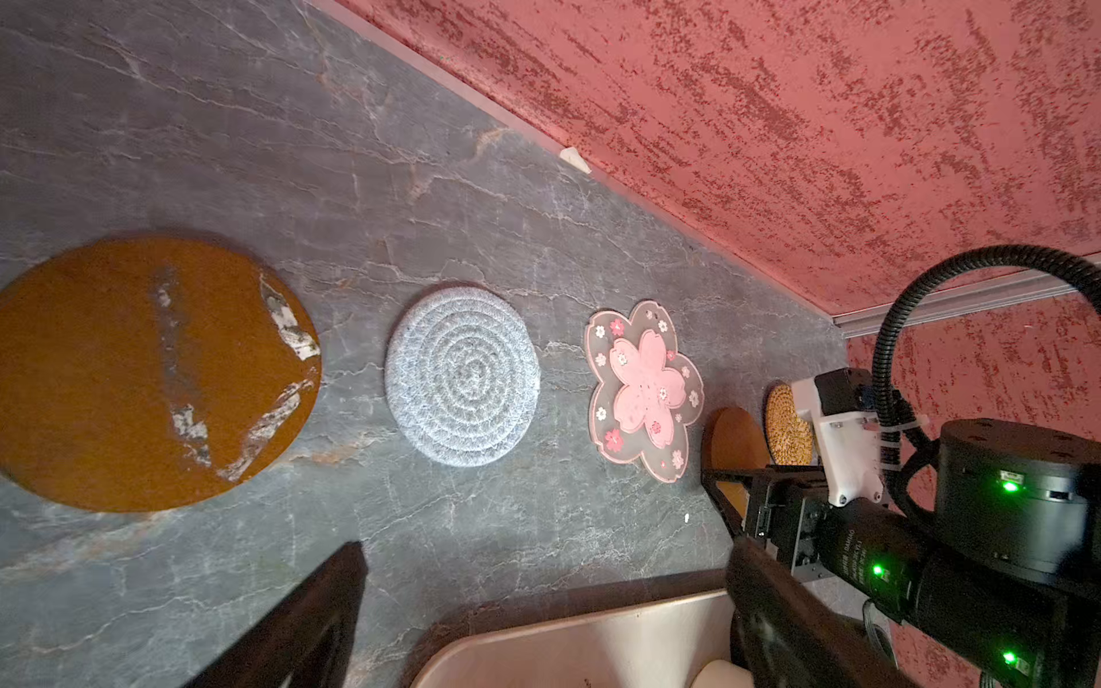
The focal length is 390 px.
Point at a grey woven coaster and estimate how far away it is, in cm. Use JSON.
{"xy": [460, 356], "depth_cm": 24.6}
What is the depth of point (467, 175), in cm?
28.4
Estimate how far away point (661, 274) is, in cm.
39.8
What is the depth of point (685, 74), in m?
0.301
